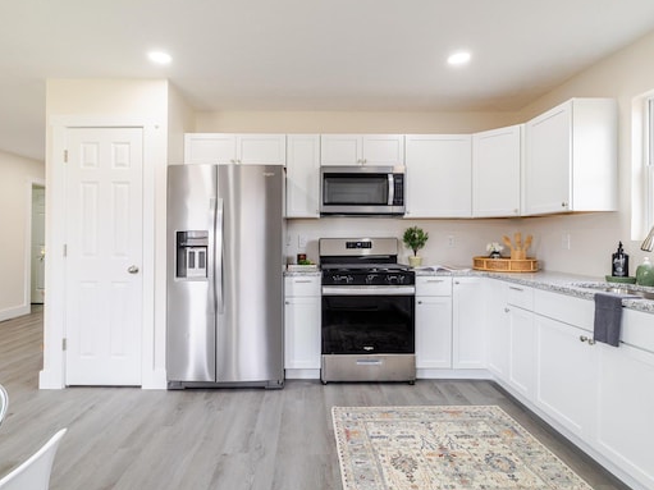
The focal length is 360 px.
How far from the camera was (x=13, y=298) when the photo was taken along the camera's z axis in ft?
17.8

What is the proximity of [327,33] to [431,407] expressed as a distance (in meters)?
2.65

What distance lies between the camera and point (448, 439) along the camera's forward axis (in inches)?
85.8

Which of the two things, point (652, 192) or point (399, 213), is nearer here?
point (652, 192)

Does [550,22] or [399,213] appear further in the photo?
[399,213]

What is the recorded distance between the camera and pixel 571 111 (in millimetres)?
2443

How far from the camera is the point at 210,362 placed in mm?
2889

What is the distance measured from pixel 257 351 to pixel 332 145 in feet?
6.37

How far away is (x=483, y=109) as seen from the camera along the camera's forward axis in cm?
365

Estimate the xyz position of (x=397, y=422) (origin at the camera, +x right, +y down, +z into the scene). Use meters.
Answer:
(0.46, 1.16, 2.38)

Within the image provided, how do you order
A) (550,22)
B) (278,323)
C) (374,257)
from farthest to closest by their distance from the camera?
(374,257), (278,323), (550,22)

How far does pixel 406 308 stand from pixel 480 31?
6.80ft

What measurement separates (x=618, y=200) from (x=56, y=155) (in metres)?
4.28

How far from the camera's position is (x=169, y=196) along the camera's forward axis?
9.42ft

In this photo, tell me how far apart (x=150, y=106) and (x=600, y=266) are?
12.2 ft

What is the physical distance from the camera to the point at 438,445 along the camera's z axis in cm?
211

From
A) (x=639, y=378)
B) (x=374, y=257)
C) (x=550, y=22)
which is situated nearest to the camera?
(x=639, y=378)

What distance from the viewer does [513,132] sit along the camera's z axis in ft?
10.00

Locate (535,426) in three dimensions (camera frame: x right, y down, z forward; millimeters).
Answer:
(1348, 1172, 2352)

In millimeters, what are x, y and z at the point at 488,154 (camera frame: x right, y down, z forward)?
(1463, -826, 3236)

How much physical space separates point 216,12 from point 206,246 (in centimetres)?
164

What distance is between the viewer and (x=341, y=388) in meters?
2.98
